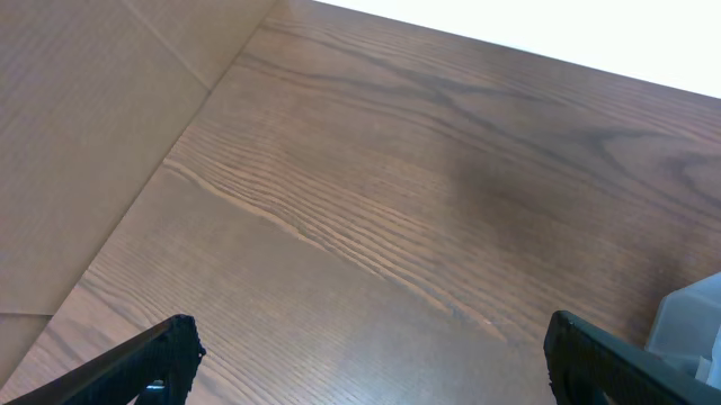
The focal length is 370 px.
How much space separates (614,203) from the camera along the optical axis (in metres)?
0.394

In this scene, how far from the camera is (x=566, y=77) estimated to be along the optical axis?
0.459 m

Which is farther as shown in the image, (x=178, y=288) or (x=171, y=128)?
(x=171, y=128)

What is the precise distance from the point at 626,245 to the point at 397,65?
1.175ft

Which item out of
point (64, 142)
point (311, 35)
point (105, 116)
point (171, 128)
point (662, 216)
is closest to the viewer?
point (662, 216)

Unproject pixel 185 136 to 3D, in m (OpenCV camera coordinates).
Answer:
(-0.268, -0.100, 0.547)

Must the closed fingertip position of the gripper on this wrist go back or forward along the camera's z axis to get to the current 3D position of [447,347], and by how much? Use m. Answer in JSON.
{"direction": "forward", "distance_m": 0.281}

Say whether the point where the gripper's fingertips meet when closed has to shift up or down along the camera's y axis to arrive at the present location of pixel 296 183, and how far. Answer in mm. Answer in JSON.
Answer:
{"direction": "up", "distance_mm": 59}

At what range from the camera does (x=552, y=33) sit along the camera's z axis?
484 millimetres

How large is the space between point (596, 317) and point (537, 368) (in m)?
0.077

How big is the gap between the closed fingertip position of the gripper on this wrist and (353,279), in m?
0.329

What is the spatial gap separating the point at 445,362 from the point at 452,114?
11.71 inches

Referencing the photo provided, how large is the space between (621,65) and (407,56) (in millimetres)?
270

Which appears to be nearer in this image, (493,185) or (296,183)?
(493,185)

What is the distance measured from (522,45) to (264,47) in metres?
0.384

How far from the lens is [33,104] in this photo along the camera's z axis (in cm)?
37.8

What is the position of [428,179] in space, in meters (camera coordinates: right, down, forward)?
(0.079, -0.029, 0.446)

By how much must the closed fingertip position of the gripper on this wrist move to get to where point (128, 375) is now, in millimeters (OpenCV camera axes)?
(-47, 1, -22)

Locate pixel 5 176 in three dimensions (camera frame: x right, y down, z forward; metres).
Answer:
(-0.376, -0.029, 0.380)

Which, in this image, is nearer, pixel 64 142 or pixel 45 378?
pixel 64 142

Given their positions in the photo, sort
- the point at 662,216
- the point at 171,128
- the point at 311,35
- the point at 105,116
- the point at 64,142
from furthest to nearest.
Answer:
1. the point at 311,35
2. the point at 171,128
3. the point at 105,116
4. the point at 64,142
5. the point at 662,216

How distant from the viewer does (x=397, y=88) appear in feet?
1.652

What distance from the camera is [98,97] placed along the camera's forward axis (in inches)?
16.90

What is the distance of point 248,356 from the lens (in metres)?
0.413

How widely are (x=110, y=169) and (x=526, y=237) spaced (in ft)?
1.713

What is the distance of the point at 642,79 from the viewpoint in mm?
437

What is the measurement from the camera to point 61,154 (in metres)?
0.418
